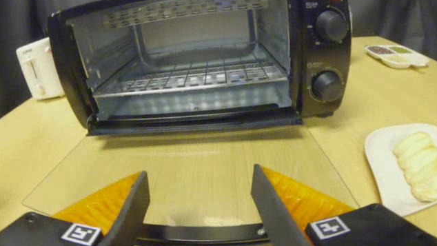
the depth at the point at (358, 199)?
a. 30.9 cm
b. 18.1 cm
b.
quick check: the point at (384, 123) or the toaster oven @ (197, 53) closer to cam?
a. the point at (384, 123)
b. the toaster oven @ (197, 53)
a.
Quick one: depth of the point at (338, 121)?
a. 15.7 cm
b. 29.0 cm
b.
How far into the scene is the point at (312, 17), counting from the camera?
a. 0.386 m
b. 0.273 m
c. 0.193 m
c.
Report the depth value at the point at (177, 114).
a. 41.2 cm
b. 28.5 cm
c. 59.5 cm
b.
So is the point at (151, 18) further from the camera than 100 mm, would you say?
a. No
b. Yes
b.
